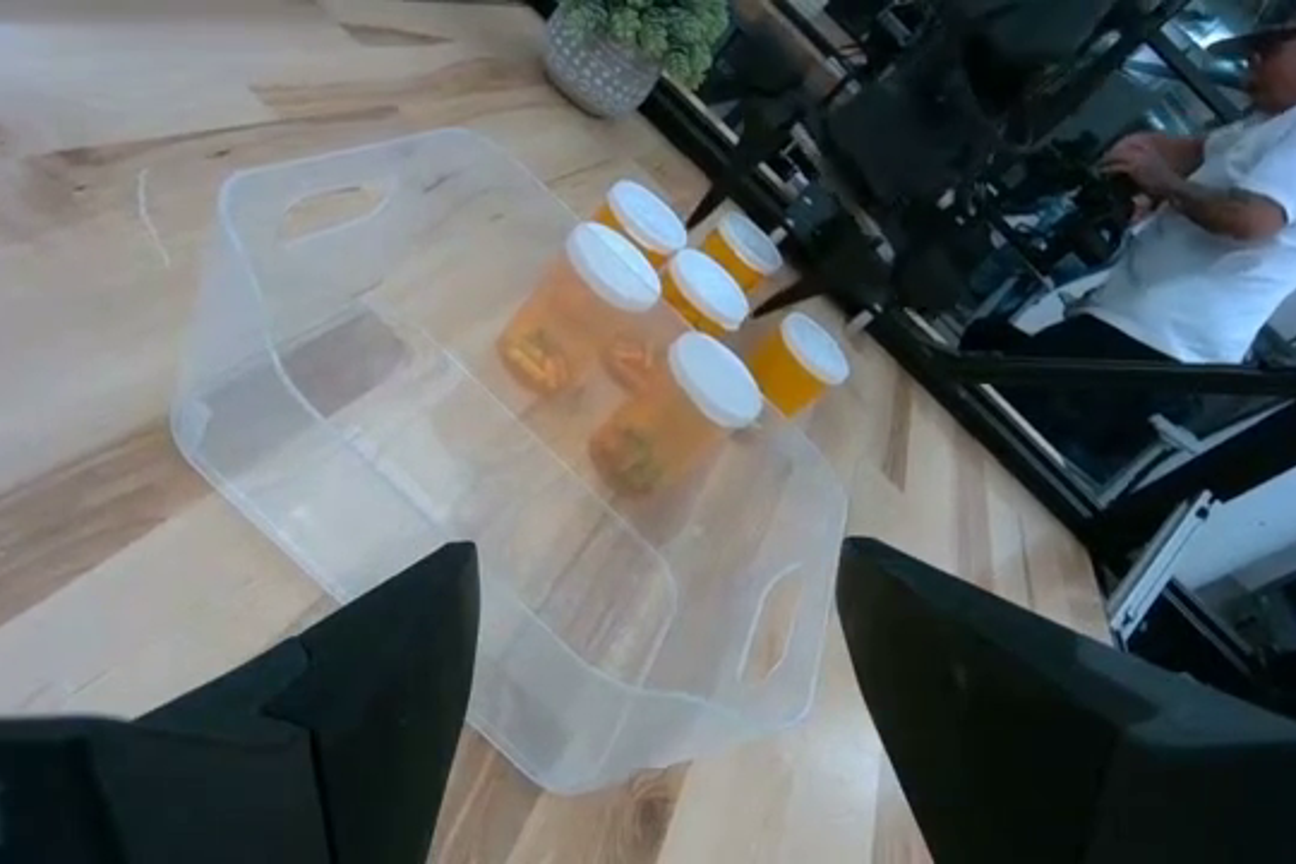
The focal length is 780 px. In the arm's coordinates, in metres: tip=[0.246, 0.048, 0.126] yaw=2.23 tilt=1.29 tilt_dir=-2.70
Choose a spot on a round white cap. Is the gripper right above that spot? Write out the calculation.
Round white cap: at (651, 224)
Where the gripper would land: below the picture
Gap right in the picture ≈ 0.057 m
Gap up in the picture ≈ 0.275 m
Picture right, in the arm's axes = (cos(yaw), sin(yaw)) = (cos(2.23), sin(2.23)) = (-0.612, 0.790)
Picture up, in the arm's axes = (-sin(yaw), cos(yaw)) = (-0.790, -0.612)
Move = gap right × picture right + gap up × picture up = 0.057 × (-0.612, 0.790) + 0.275 × (-0.790, -0.612) = (-0.252, -0.123) m
New position = tip + move = (0.246, 0.048) + (-0.252, -0.123) = (-0.006, -0.075) m
Distance to move = √((-0.252)² + (-0.123)²) = 0.280 m
Lined up (within 0.02 m)? 0.280 ≥ 0.02, so no
